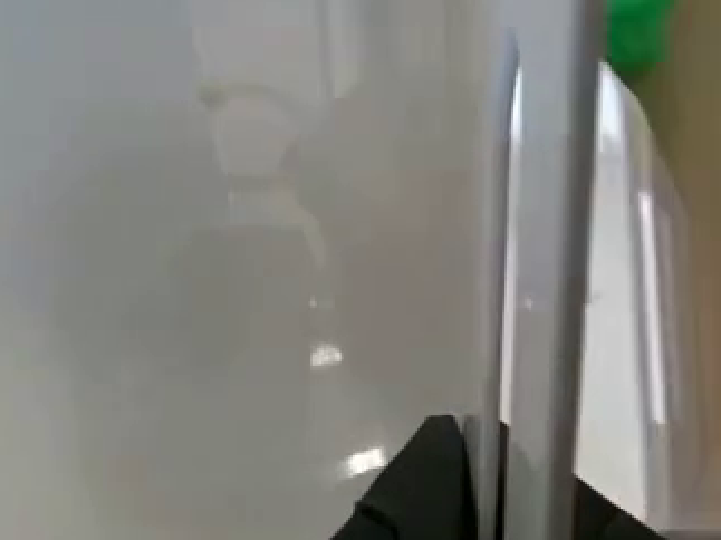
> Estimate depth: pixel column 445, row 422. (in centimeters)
10.2 centimeters.
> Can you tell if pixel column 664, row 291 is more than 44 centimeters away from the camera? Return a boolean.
False
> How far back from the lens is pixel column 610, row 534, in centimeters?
6.6 centimeters.
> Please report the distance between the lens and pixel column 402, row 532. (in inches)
2.7 inches.
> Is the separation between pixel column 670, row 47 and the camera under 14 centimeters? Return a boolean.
False
